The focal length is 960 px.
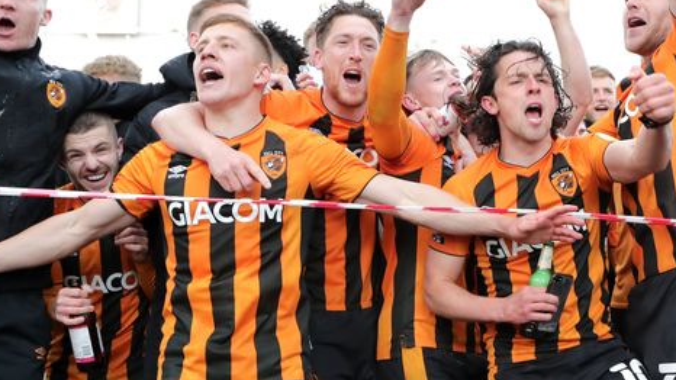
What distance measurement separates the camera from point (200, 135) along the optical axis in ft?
12.6

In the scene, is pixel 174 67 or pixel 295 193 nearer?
pixel 295 193

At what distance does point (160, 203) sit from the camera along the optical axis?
13.0 feet

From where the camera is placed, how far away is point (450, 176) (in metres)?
4.55

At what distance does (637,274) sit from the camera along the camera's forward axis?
3.79 m

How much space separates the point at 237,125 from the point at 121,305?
1208 mm

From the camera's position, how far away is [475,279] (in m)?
4.08

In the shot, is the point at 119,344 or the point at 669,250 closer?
the point at 669,250

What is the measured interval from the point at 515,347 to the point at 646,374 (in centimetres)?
52

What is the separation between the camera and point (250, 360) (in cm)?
359

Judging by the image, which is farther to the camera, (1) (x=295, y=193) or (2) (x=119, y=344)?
(2) (x=119, y=344)

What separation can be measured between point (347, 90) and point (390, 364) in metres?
1.27

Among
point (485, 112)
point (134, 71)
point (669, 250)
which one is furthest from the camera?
point (134, 71)

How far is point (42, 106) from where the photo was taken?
431 centimetres

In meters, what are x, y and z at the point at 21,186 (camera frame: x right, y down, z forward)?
(-1.35, -0.01, 4.24)

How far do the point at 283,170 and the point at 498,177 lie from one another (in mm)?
911

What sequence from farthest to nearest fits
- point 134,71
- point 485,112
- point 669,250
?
point 134,71
point 485,112
point 669,250

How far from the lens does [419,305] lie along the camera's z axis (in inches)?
166

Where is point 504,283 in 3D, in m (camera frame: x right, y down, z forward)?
(0.68, 0.38, 3.90)

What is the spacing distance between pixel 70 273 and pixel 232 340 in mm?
1341

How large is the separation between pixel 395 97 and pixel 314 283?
92cm

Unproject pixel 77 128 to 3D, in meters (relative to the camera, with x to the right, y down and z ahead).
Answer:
(-1.19, -0.28, 4.54)

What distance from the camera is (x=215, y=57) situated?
395 centimetres
